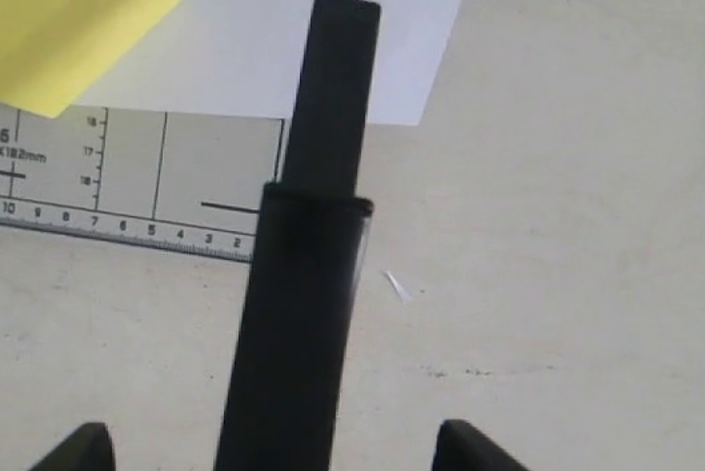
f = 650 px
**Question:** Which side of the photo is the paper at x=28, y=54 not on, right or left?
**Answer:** Right

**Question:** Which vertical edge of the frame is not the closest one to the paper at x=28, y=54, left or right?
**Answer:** Right

